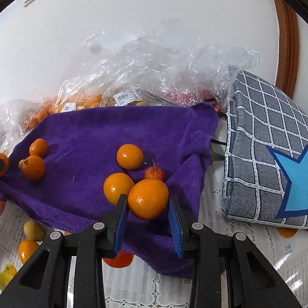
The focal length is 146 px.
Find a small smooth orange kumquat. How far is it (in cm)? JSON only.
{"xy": [148, 198], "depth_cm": 10.1}
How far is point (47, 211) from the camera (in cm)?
11.4
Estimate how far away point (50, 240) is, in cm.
5.7
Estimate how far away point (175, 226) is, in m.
0.082
